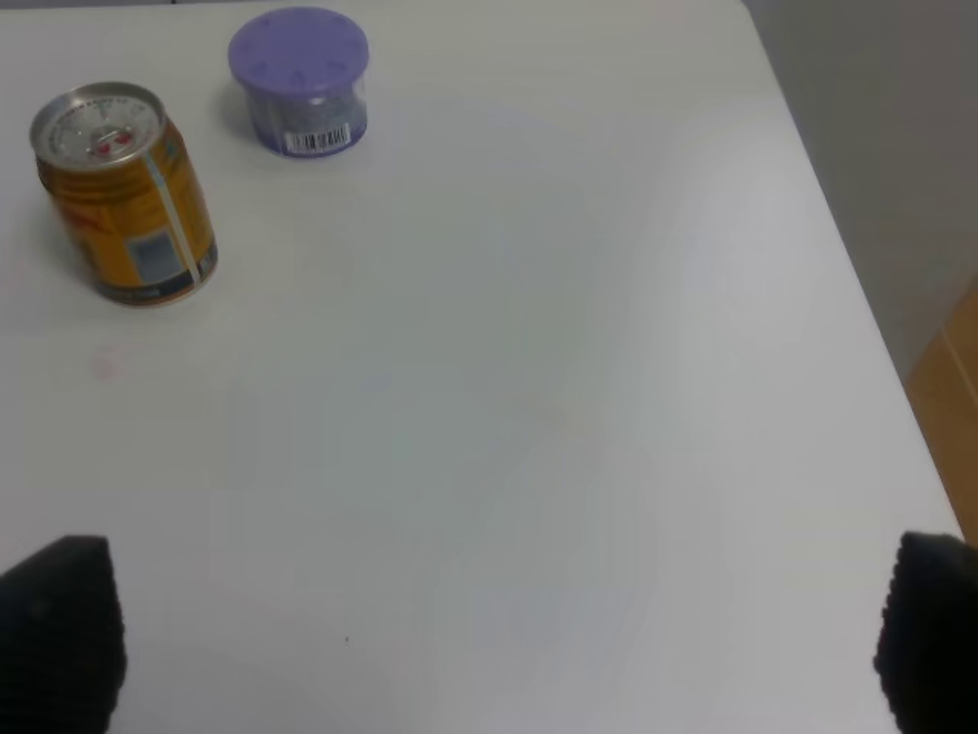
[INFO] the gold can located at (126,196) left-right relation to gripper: Left.
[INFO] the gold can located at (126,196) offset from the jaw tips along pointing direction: 315 millimetres.
